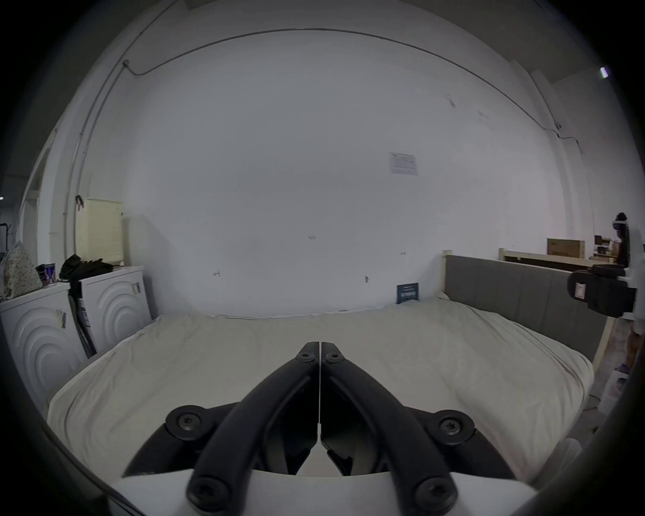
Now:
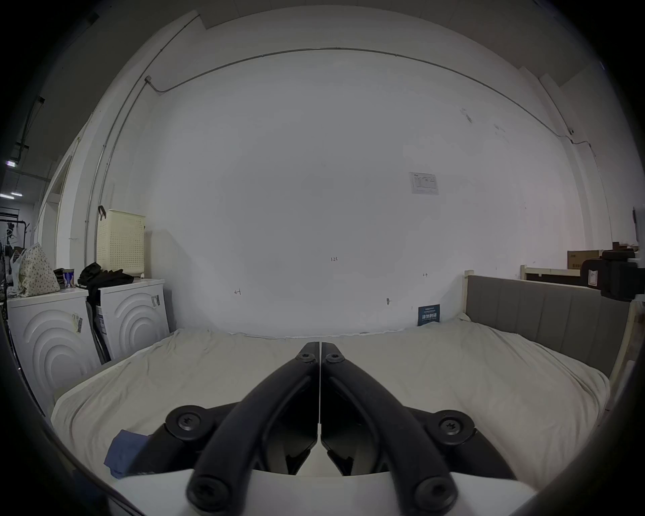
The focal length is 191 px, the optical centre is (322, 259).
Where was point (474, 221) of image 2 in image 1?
[453, 203]
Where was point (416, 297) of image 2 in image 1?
[394, 276]
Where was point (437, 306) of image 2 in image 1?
[416, 285]
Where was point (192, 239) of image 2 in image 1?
[169, 222]
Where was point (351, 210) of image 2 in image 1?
[330, 188]
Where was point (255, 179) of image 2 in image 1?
[232, 158]
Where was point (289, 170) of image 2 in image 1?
[268, 149]
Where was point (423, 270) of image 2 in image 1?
[401, 249]
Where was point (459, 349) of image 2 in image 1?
[438, 326]
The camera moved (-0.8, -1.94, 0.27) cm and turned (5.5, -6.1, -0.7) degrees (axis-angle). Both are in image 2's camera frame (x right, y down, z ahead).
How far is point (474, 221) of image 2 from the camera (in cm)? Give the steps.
Match in image 1: (453, 203)
Lens distortion: too large to triangulate
Estimated depth ≈ 116.2 cm
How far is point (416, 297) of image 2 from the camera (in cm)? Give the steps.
Match in image 1: (394, 276)
Lens distortion: too large to triangulate
Estimated depth ≈ 116.5 cm
